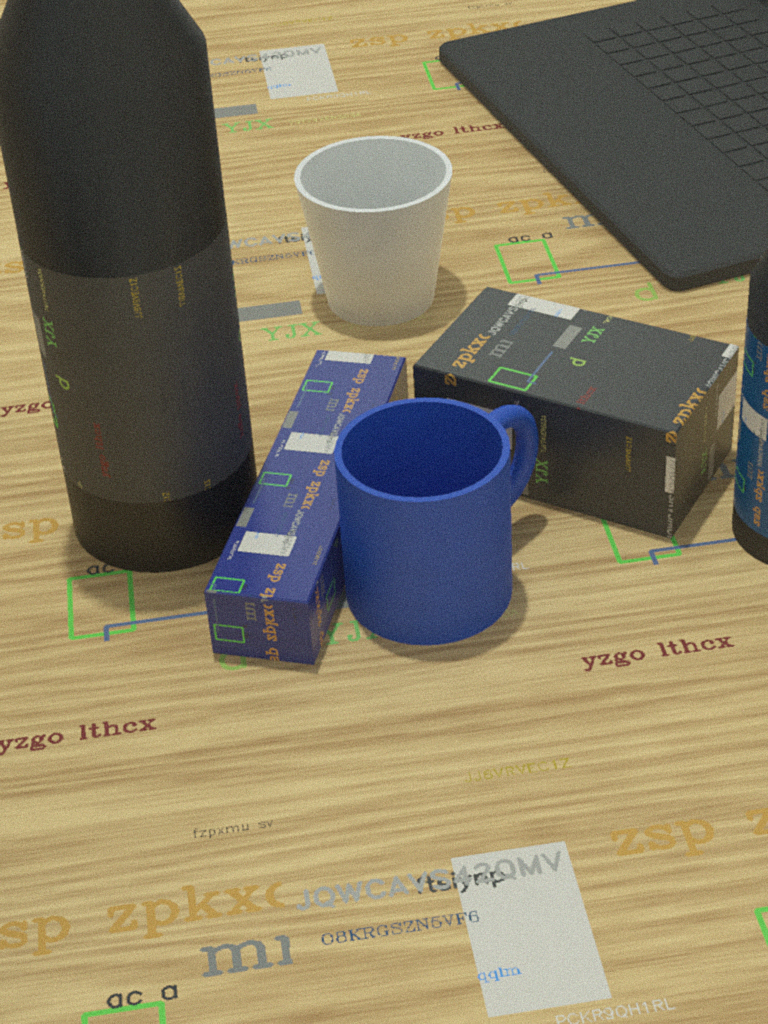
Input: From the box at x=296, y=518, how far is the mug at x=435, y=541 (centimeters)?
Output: They're about 7.9 centimeters apart.
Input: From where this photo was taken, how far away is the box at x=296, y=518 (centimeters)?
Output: Depth: 84.6 centimeters.
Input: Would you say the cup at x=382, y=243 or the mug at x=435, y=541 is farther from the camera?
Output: The cup is deeper.
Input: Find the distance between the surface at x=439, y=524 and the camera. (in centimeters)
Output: 79.0 centimeters, roughly.
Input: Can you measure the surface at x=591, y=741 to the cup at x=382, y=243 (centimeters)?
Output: It's about 32.3 centimeters.
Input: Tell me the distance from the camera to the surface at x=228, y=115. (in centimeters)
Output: 123.7 centimeters or so.
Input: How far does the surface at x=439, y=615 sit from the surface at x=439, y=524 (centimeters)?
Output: roughly 4.9 centimeters
